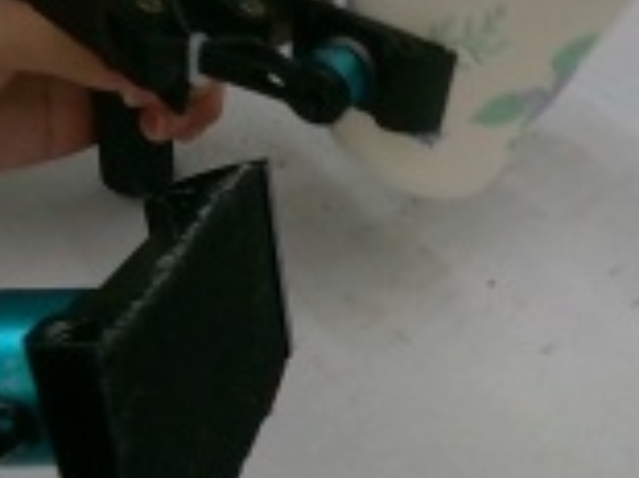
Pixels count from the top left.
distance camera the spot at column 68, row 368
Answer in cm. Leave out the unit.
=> 7.6
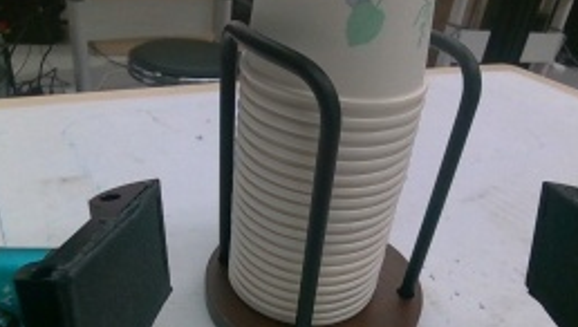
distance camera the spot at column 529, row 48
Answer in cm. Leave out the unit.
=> 245.6
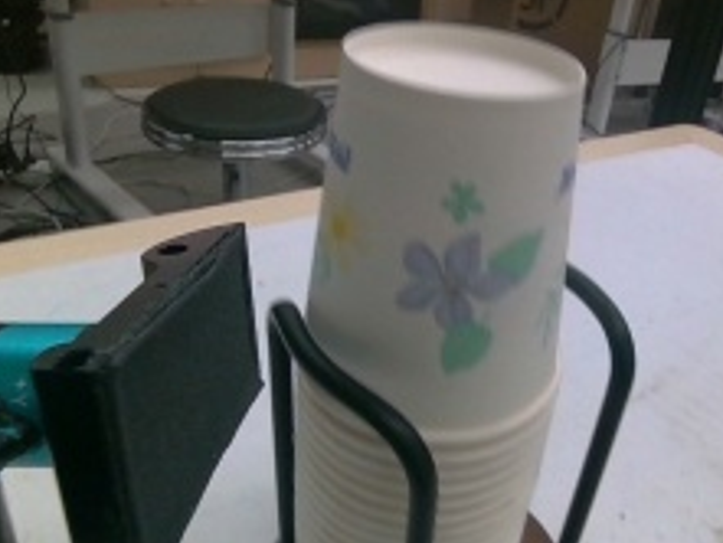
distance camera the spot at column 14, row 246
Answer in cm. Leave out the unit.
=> 44.5
